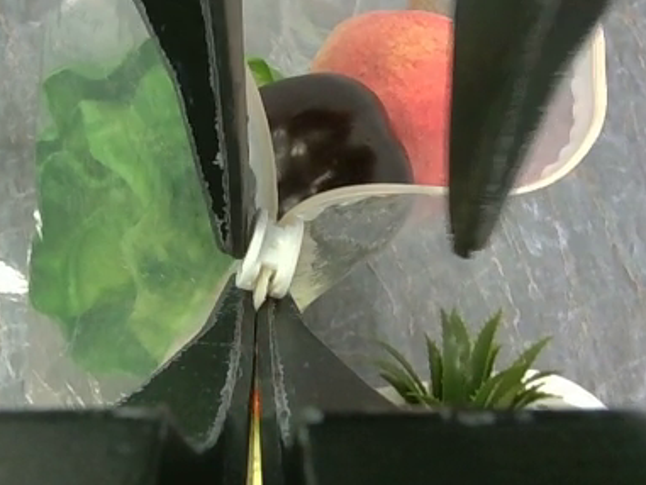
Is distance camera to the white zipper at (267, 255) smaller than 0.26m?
yes

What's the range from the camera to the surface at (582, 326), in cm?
around 49.0cm

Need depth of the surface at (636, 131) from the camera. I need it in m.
around 0.566m

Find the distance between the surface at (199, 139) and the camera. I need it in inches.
around 4.2in

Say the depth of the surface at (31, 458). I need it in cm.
around 3.2cm

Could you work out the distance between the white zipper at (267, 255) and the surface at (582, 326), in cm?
around 42.0cm

